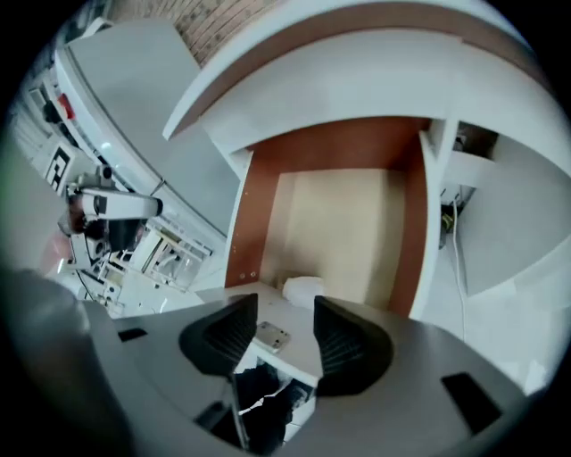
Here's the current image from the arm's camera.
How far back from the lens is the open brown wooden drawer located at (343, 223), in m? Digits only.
0.237
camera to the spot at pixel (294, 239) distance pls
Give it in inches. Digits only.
11.0
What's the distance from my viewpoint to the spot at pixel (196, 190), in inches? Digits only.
20.7
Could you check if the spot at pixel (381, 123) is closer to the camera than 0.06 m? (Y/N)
N.
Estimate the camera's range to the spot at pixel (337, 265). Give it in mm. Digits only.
231
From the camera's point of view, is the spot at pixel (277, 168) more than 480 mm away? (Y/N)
N.
